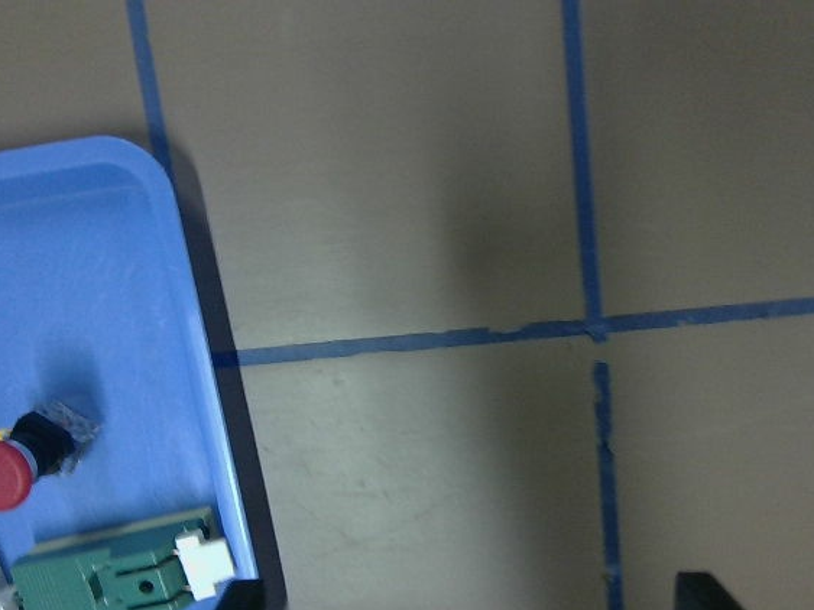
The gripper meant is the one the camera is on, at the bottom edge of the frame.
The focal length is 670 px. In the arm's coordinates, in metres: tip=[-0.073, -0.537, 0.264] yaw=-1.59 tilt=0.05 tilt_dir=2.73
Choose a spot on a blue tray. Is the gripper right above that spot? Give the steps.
Blue tray: pixel (73, 310)
Spot straight below the gripper: (444, 378)
Error right in the image ≈ -0.222 m
Error up in the image ≈ 0.046 m
Image right, in the arm's axes = (cos(yaw), sin(yaw)) = (cos(-1.59), sin(-1.59)) = (-0.019, -1.000)
Image up, in the arm's axes = (-sin(yaw), cos(yaw)) = (1.000, -0.019)
Move = error right * image right + error up * image up = -0.222 * (-0.019, -1.000) + 0.046 * (1.000, -0.019) = (0.050, 0.221) m
Goal = tip + move = (-0.073, -0.537) + (0.050, 0.221) = (-0.023, -0.316) m
Distance to move = sqrt(0.050^2 + 0.221^2) = 0.227 m
Lined up (within 0.02 m)? 0.227 >= 0.02, so no
